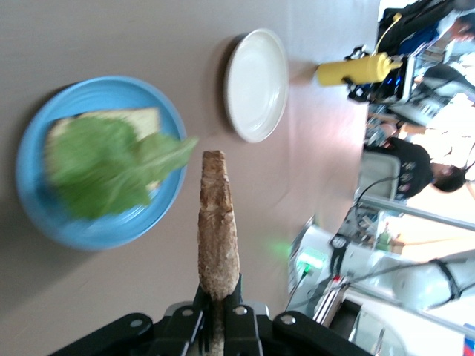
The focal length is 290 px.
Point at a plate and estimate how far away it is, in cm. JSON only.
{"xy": [256, 79], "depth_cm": 56.6}
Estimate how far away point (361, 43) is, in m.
1.097
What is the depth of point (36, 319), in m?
0.321
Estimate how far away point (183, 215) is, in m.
0.484
